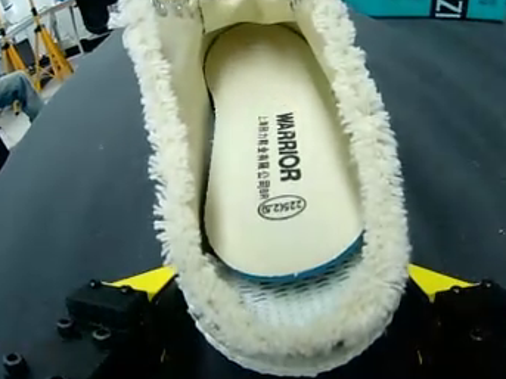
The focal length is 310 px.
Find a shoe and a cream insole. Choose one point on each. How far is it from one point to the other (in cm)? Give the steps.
Shoe: pixel (275, 171), depth: about 11.0 cm
Cream insole: pixel (282, 205), depth: about 10.2 cm
Gap in the image plane: about 1.1 cm
Depth gap = 11.0 - 10.2 = 0.8 cm
Distance = sqrt(gap in the image plane^2 + depth gap^2) = sqrt(1.1^2 + 0.8^2) = 1.4 cm
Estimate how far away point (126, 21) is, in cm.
8.9
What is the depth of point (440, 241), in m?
0.116
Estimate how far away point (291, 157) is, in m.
0.113
